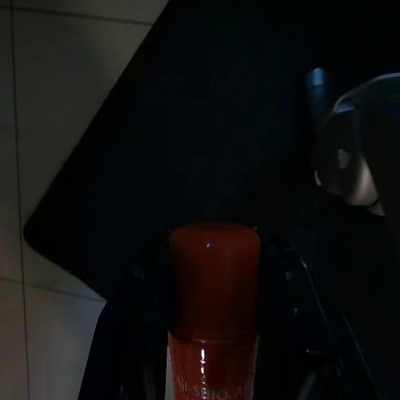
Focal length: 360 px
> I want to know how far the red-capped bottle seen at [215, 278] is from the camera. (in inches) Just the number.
3.4
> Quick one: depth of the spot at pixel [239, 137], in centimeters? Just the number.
60.9
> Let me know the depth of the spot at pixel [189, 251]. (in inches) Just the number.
3.5
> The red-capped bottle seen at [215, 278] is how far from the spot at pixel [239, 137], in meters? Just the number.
0.541
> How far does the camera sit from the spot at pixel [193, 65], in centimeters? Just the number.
59.9
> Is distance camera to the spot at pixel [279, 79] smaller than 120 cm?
Yes.
